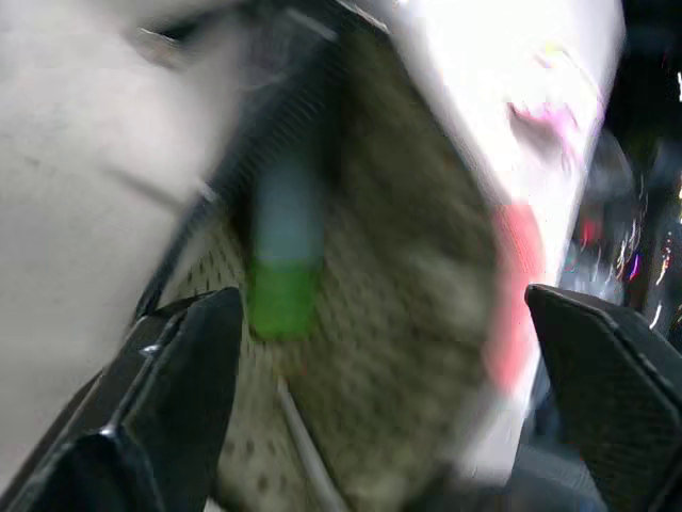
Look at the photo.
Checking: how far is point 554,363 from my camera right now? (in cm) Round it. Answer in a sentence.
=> Looking through the camera, point 554,363 is about 9 centimetres away.
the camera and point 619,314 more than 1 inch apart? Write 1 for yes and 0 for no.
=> 1
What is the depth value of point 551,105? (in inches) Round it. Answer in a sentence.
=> The camera is separated from point 551,105 by 14 inches.
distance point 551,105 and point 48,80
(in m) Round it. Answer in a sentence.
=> A straight line from point 551,105 to point 48,80 would be 0.37 metres long.
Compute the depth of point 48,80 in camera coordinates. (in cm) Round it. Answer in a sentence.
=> The depth of point 48,80 is 14 centimetres.
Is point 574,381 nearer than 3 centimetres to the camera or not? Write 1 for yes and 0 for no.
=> 0
